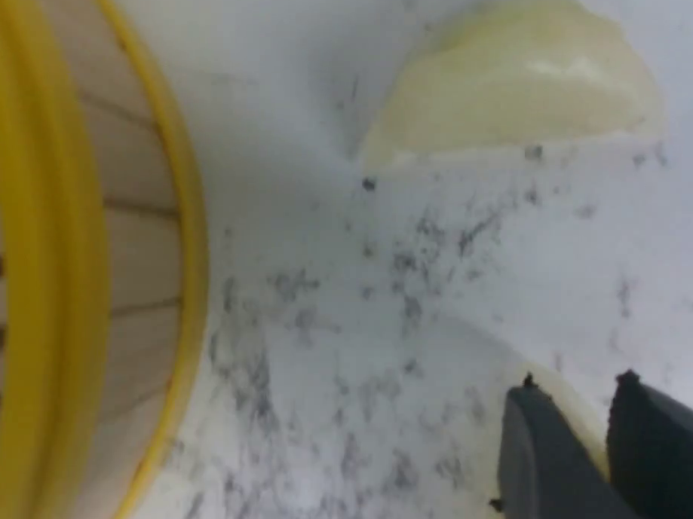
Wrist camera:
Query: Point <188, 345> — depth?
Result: Approximately 146 mm.
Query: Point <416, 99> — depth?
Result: Approximately 143 mm.
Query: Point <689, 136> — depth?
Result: Approximately 145 mm.
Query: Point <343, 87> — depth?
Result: Approximately 149 mm.
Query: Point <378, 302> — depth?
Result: Approximately 149 mm.
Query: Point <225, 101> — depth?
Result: Approximately 152 mm.
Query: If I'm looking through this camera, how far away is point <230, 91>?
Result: Approximately 151 mm.
